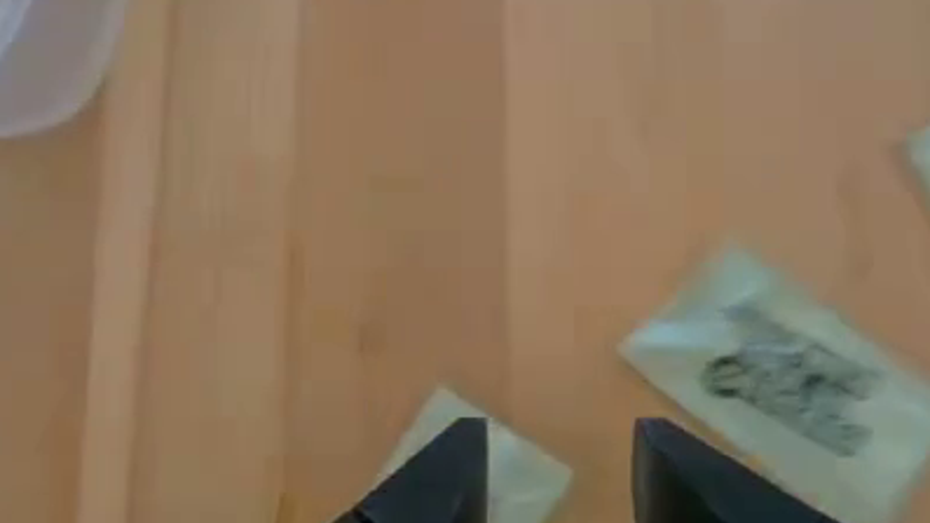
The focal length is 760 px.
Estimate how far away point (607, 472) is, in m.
0.170
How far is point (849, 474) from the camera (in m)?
0.166
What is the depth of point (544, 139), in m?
0.187
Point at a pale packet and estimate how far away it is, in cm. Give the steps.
Pixel: (750, 352)
Edges: (672, 300), (916, 478)
Apparent size = sqrt((916 - 672)^2 + (478 - 300)^2) = 302 px
Actual size: about 6.5 cm
Depth = focal length * actual size / apparent size = 760 * 6.5 / 302 = 16.4 cm
